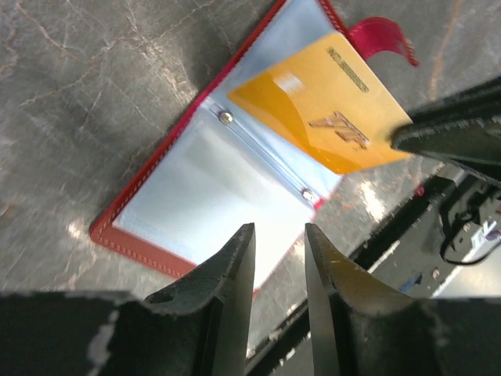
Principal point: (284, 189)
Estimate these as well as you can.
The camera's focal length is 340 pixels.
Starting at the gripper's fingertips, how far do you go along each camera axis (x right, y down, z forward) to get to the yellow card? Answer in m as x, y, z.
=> [0.016, -0.056, -0.012]
